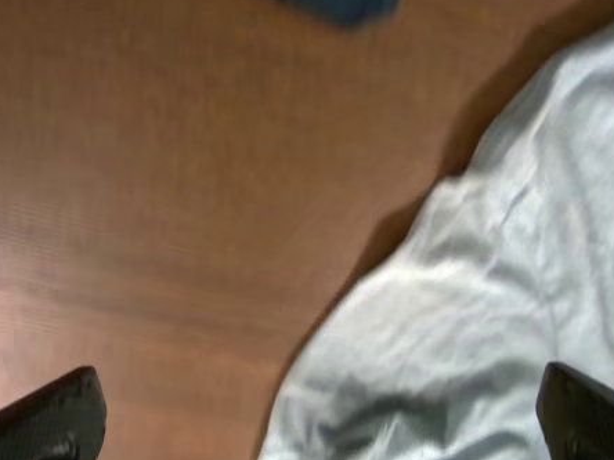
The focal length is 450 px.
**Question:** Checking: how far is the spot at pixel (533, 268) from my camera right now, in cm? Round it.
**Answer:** 22 centimetres

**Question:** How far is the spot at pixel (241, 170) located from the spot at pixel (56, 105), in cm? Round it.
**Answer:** 8 centimetres

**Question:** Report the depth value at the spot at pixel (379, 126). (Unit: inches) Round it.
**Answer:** 8 inches

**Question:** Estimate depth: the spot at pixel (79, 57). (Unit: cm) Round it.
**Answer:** 18 centimetres

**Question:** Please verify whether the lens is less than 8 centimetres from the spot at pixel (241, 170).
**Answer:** No

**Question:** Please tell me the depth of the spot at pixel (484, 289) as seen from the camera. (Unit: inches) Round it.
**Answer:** 9 inches

